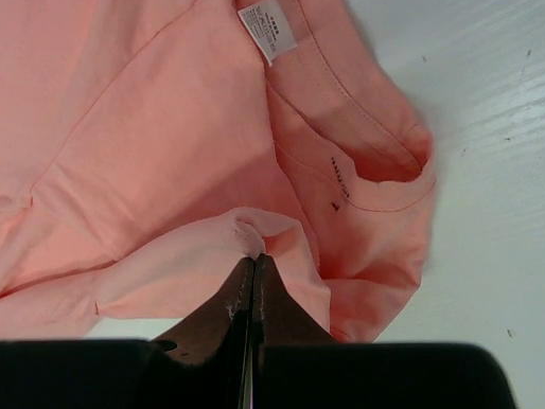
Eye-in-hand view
**Distance of the salmon shirt near (90, 112) from the lens in cm? Digits only.**
25

**Of the spot at (24, 76) and the spot at (250, 99), is the latter farther from the camera? Answer yes or no.**
no

**what's the real distance the spot at (542, 290) to the salmon shirt near (90, 112)
(in cm) Digits only.**
28

**Find the distance between the spot at (58, 109) and the camera. (in cm) Digits only.**
26

